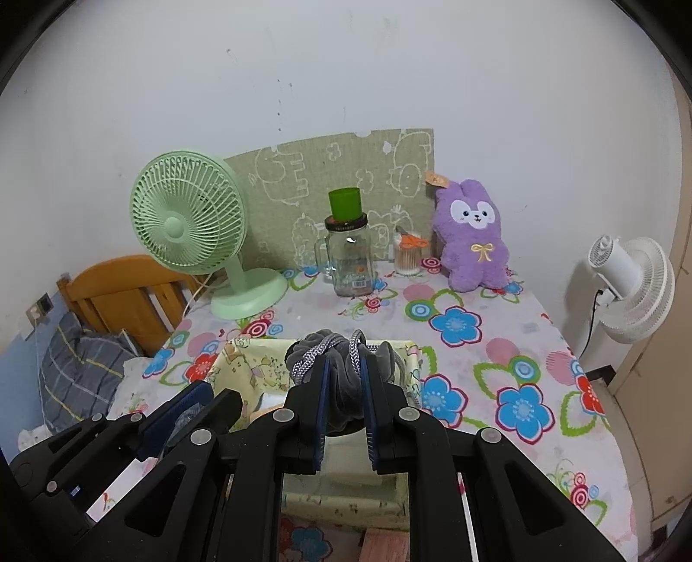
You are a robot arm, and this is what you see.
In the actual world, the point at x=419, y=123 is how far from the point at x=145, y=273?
Best guess: 79 cm.
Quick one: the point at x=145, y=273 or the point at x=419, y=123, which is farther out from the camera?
The point at x=145, y=273 is the more distant one.
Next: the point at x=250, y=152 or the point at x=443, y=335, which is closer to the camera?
The point at x=443, y=335 is the nearer one.
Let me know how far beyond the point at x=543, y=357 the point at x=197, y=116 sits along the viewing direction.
Something like 13 cm.
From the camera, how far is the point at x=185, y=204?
It's about 31 cm away.
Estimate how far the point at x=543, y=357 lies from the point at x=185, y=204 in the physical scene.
Around 55 cm, point to point.
